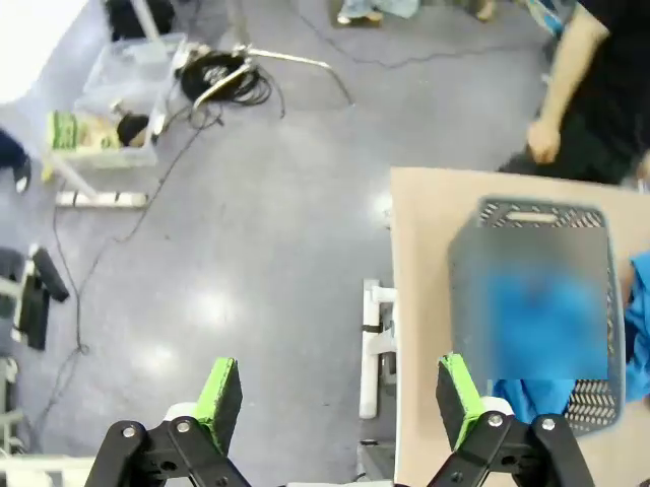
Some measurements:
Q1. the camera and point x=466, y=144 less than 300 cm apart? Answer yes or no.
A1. Yes

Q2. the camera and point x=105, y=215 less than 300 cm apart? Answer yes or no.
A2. Yes

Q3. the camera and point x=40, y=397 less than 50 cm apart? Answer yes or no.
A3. No

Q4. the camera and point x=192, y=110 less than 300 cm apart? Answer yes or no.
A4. Yes

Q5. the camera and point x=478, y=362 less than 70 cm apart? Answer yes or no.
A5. Yes

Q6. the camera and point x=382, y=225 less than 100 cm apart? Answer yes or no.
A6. No

